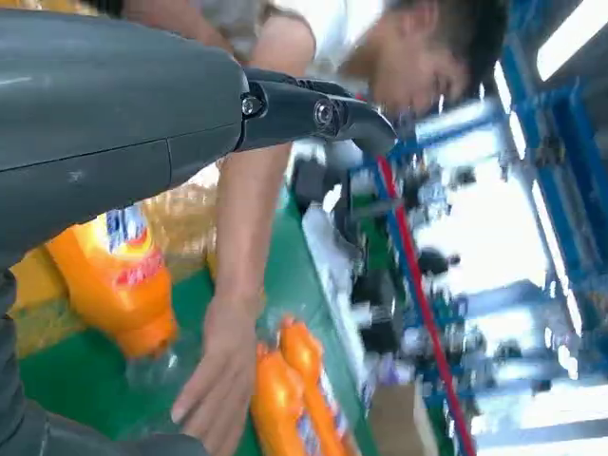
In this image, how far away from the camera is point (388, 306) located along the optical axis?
1019 millimetres

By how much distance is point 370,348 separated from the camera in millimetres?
1057

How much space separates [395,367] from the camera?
1.140 metres

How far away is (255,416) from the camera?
0.474 meters

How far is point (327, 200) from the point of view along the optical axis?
0.973 metres
